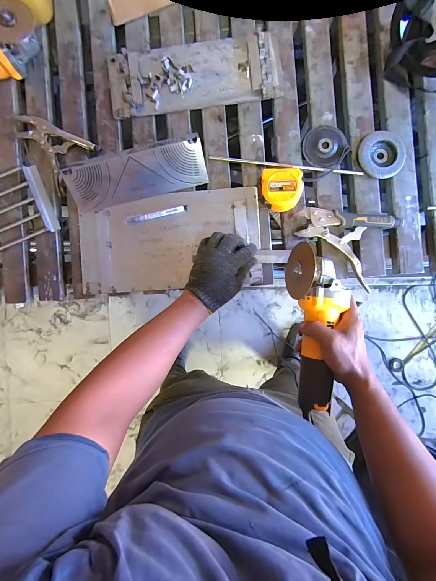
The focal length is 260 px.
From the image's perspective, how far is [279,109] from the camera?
542 mm

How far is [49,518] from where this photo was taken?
210 millimetres

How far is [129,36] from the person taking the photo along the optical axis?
0.546 meters

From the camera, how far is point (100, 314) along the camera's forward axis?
142.8 centimetres

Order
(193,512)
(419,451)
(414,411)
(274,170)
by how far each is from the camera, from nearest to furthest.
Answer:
(193,512) → (419,451) → (274,170) → (414,411)

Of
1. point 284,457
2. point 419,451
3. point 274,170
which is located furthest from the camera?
point 274,170

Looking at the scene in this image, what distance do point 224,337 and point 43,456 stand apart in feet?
3.879

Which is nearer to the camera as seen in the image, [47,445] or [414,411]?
[47,445]

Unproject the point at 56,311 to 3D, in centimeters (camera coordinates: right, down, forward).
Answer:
(-87.8, 11.3, 142.5)

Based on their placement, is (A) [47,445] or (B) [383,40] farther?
(B) [383,40]

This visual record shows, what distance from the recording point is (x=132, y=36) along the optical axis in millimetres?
545

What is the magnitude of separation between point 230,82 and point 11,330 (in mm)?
1640

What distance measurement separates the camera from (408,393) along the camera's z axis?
4.349 feet

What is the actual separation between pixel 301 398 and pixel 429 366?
4.315ft

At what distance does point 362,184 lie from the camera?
0.533 meters

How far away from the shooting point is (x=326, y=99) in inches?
21.17

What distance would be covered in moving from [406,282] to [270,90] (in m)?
1.262

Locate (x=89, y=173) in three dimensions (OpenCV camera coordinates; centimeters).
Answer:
(-25.1, -22.9, 51.2)

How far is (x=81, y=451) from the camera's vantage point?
0.265 metres

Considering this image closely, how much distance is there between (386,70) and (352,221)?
0.312 m

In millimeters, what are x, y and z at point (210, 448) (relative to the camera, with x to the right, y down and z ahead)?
(-9, 191, 315)

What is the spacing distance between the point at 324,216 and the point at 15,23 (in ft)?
2.219
